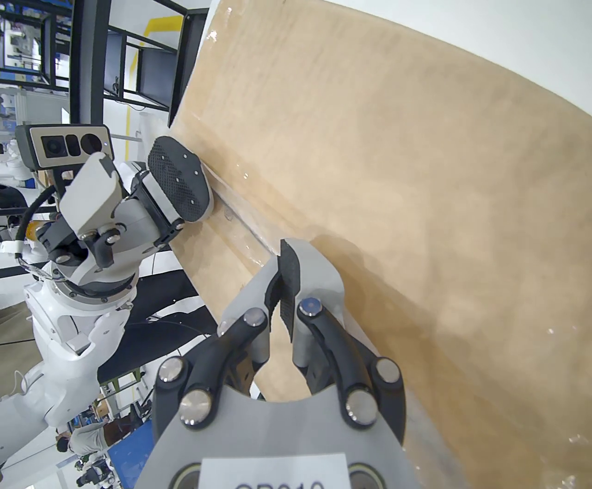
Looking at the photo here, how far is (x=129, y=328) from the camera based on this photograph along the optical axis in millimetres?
767

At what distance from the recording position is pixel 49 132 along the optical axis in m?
0.172

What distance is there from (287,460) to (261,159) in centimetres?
14.7

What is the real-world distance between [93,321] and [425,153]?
1.155ft

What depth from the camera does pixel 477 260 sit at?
9.4 cm

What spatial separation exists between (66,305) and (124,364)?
27.11 inches

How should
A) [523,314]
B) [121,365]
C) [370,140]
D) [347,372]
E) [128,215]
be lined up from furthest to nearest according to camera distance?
[121,365]
[128,215]
[370,140]
[523,314]
[347,372]

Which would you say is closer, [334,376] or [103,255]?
[334,376]

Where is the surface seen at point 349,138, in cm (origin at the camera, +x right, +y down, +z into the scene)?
(3.7, -6.1, 12.2)

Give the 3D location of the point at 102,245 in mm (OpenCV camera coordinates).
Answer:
(-113, -2, 138)

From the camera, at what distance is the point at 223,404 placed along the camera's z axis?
6.1 centimetres

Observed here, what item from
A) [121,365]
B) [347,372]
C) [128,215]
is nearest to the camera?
[347,372]

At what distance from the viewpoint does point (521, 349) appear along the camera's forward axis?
0.287 ft

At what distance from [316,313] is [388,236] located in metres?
0.062

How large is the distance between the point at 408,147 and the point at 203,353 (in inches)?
5.24

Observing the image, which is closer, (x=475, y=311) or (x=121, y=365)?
(x=475, y=311)

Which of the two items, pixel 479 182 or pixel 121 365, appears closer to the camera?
pixel 479 182

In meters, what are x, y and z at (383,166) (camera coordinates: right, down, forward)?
(0.052, -0.043, 0.114)

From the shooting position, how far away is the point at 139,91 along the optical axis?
65.05 inches

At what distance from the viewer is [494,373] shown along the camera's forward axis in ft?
0.306

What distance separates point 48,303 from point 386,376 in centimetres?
31.2

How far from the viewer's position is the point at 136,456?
1251mm

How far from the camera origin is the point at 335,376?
0.066 m
